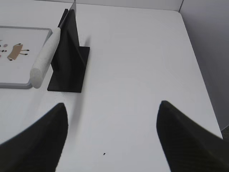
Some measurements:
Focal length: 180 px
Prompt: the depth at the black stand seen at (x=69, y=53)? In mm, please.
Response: Approx. 397 millimeters

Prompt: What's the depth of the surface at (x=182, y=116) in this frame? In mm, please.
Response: Approx. 96 millimeters

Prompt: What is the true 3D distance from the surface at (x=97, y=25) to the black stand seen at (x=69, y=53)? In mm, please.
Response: Approx. 216 millimeters

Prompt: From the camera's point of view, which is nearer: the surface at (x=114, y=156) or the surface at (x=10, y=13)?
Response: The surface at (x=114, y=156)

